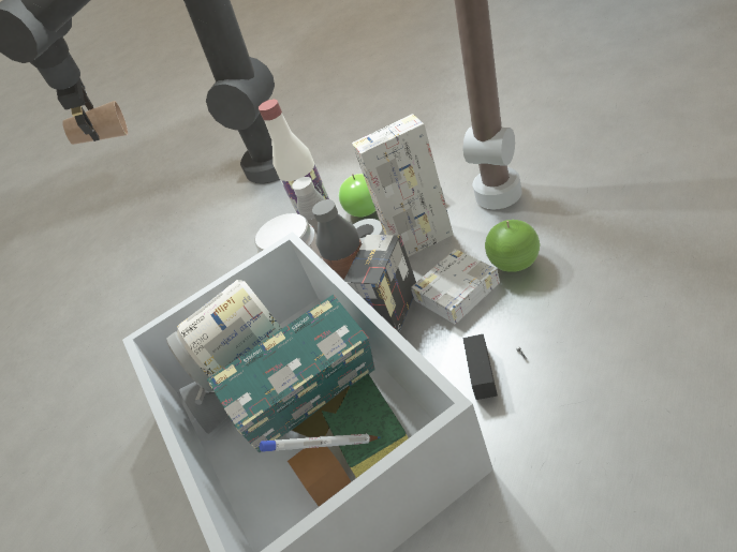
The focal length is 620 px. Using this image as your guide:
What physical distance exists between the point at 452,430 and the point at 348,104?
920 millimetres

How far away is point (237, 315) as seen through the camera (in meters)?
0.69

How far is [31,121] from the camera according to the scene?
186.5 cm

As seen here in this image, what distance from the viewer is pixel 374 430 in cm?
66.8

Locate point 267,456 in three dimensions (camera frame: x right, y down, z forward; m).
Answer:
(-0.119, 0.213, 0.731)

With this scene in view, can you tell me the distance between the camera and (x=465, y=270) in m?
0.82

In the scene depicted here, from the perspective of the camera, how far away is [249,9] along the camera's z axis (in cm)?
202.8

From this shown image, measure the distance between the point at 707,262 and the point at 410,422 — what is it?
0.41 metres

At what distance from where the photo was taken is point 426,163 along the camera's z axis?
2.721 ft

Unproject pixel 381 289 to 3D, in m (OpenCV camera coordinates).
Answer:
(0.016, 0.017, 0.755)

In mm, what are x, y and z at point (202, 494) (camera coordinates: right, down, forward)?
(-158, 207, 584)

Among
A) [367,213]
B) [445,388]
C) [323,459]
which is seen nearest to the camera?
[445,388]

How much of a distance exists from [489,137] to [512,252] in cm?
17.9

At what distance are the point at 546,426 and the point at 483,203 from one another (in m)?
0.38

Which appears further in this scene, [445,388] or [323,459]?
[323,459]

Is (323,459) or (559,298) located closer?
(323,459)

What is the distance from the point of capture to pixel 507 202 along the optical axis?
3.015 feet

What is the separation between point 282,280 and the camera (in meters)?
0.85

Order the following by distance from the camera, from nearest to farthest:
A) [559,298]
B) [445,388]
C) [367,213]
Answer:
[445,388] → [559,298] → [367,213]

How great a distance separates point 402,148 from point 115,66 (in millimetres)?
1590

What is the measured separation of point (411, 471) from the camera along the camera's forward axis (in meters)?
0.56

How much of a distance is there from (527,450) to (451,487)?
0.09 metres

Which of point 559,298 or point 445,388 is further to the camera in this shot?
point 559,298
